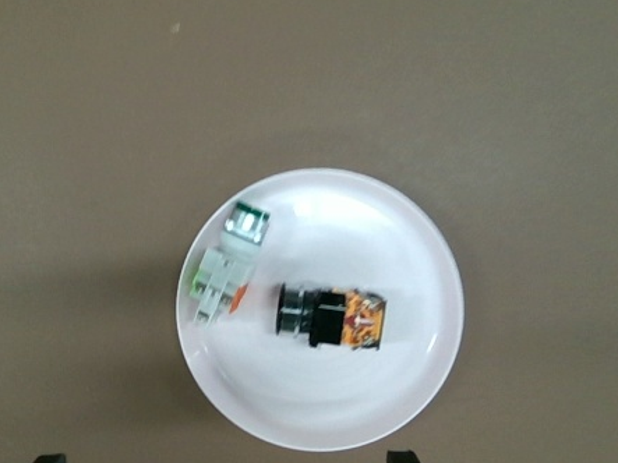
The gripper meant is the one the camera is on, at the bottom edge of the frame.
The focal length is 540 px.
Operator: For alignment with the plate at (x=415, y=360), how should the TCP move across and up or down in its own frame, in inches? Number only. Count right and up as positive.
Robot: [4.4, -1.0]
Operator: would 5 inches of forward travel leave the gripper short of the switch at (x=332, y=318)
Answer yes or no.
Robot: yes
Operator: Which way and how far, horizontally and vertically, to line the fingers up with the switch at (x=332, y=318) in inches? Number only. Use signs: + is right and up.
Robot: [2.2, 0.3]
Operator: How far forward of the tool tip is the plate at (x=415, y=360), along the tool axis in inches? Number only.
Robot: 7.4
